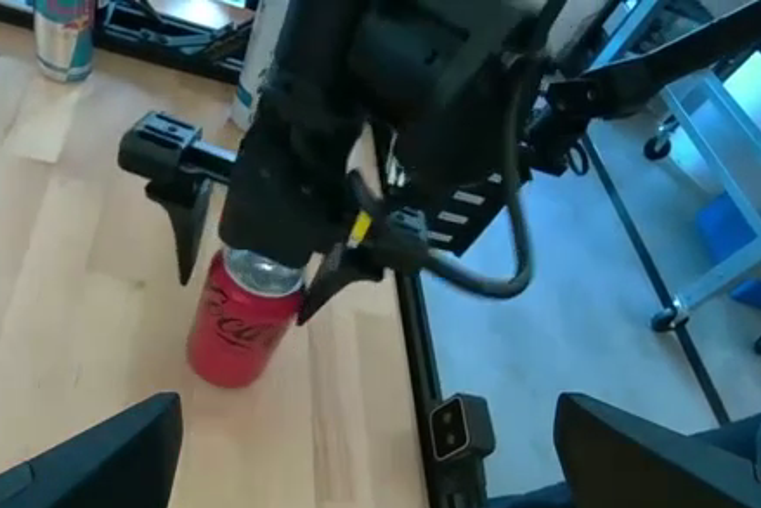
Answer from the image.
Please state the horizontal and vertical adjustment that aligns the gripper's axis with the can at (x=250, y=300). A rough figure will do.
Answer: 5 cm left / 5 cm down.
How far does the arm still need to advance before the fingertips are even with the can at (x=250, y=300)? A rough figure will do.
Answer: 23 cm.
